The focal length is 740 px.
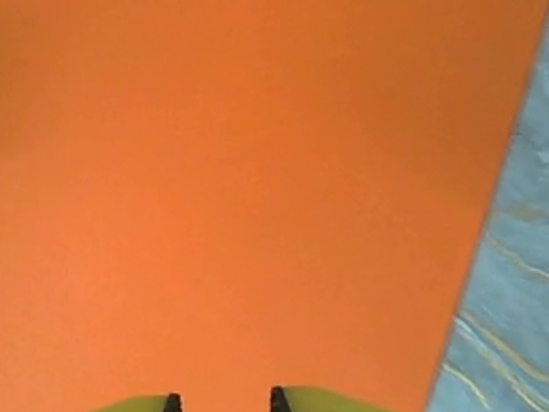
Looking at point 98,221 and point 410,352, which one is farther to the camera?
point 98,221

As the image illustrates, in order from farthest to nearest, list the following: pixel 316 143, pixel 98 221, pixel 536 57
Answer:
pixel 98 221 > pixel 316 143 > pixel 536 57

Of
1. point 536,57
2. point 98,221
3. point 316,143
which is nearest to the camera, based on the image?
point 536,57

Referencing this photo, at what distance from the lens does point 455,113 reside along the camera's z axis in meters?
0.166

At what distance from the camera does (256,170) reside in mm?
190

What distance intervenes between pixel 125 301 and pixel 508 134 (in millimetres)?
113

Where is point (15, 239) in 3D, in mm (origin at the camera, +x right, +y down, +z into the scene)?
(-77, 10, 215)

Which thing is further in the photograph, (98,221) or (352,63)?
(98,221)

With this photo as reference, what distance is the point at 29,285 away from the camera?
0.711ft

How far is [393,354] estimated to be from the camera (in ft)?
0.574

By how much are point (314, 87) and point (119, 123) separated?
2.28 inches

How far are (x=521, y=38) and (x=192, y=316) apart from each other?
10.9cm

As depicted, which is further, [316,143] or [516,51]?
[316,143]

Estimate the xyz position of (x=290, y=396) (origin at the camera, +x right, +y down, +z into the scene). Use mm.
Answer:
(2, 22, 88)

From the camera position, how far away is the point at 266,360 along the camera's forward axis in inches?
7.58

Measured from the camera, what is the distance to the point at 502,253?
0.162m

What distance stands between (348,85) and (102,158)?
0.245 feet

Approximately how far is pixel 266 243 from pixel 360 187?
0.030 m

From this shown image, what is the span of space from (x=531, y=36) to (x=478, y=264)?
0.050m

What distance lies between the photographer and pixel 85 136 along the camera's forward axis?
0.206 metres

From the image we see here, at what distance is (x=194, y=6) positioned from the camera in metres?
0.192

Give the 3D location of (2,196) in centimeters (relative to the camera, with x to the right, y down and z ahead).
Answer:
(-8.1, -0.3, 21.3)

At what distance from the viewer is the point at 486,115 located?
16.3 centimetres
